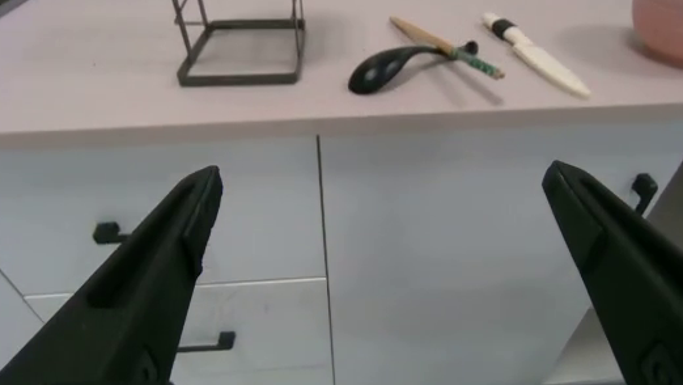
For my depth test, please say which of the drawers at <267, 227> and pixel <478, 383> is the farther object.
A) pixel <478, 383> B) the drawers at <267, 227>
A)
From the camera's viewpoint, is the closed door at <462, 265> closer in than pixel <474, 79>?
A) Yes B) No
B)
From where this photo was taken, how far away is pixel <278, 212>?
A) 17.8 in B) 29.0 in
A)
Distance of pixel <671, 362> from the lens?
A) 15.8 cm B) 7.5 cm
B)
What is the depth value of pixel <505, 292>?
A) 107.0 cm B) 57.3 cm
B)
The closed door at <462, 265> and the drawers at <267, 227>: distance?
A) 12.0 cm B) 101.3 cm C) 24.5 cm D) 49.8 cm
C)
